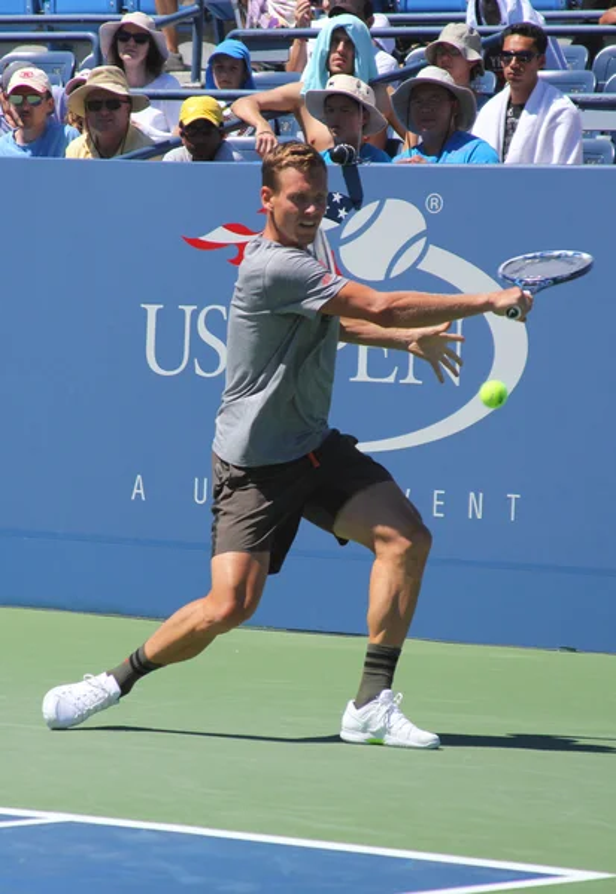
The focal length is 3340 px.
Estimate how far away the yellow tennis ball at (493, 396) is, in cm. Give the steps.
Edges: (477, 394), (508, 394)
Physical span ≈ 10.5 cm
Apparent span = 508 - 477 = 31 px
Distance from the camera = focal length * physical span / apparent span = 3340 * 10.5 / 31 = 1131.3 cm
